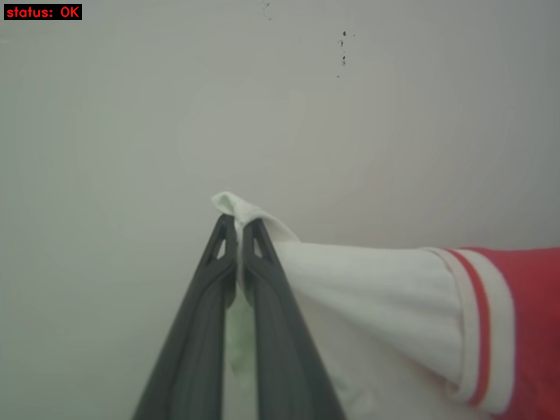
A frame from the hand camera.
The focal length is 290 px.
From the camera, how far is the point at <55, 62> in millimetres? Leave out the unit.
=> 320
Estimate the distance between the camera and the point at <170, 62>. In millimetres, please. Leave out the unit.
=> 358
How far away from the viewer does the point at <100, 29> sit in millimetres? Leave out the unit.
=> 322
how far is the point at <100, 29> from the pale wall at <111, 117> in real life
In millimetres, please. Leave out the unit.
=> 109
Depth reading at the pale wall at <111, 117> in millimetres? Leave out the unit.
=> 364
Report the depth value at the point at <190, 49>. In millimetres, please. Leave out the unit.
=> 360
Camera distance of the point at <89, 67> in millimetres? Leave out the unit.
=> 332
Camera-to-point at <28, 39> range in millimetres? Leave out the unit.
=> 305
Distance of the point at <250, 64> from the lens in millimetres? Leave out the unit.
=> 391
